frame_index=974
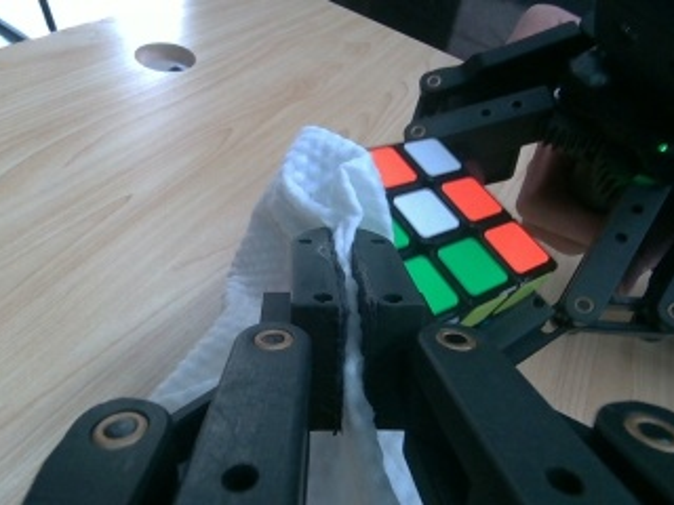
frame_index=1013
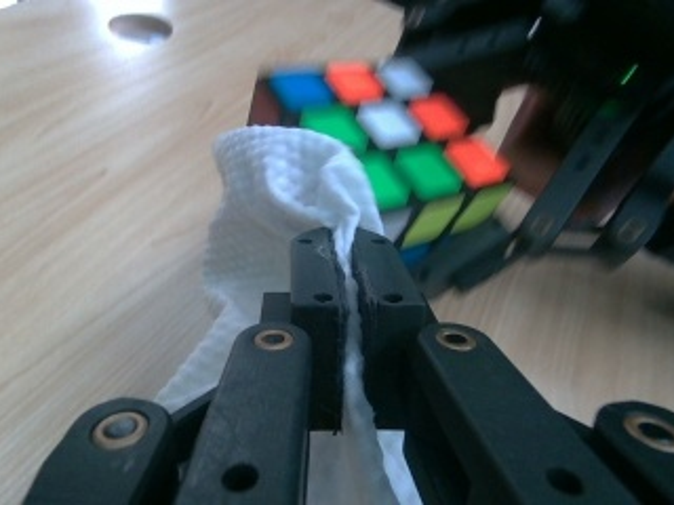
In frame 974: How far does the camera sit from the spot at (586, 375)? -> roughly 262 mm
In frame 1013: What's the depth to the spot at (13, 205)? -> roughly 218 mm
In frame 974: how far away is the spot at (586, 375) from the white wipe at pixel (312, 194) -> roughly 225 mm
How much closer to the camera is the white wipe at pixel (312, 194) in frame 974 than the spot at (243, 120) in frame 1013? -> 202 mm
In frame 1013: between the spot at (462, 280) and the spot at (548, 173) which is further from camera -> the spot at (548, 173)
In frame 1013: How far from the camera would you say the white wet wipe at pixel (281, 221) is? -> roughly 113 mm
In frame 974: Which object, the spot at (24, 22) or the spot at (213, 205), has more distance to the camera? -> the spot at (24, 22)
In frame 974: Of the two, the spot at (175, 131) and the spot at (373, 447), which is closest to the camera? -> the spot at (373, 447)
